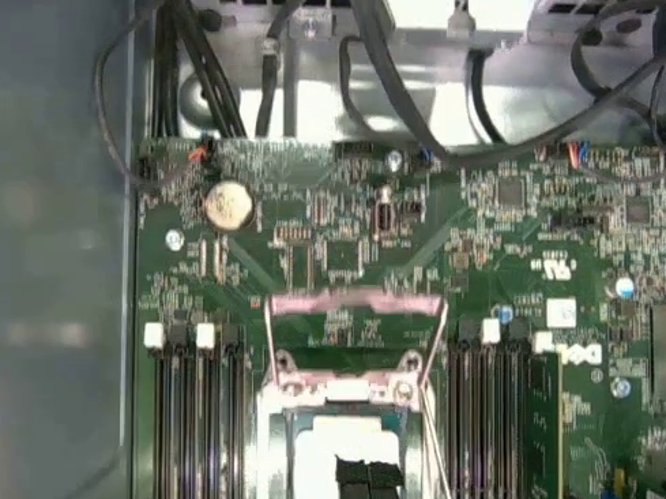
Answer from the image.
what is distance between the green board seen at (556, 231) and the cpu seen at (318, 468)
Round it. Answer in a sentence.

The straight-line distance between the green board seen at (556, 231) and the cpu seen at (318, 468) is 15 cm.

what's the gap in depth from pixel (383, 15) to pixel (270, 301)
Round it. Answer in a sentence.

With pixel (383, 15) set to zero depth, pixel (270, 301) sits at 6 cm.

Find the distance between the green board seen at (556, 231) and the camera. Round it. Answer in a sentence.

The green board seen at (556, 231) sits 24 cm from the camera.

